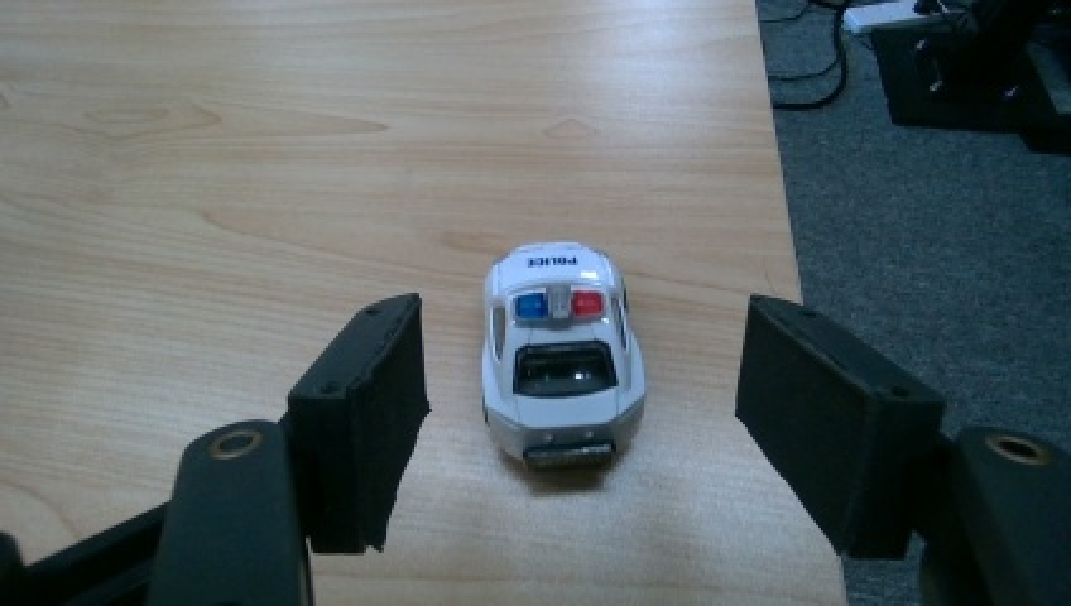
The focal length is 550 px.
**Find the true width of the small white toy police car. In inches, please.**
roughly 1.5 in

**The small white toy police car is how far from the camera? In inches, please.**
roughly 5.0 in

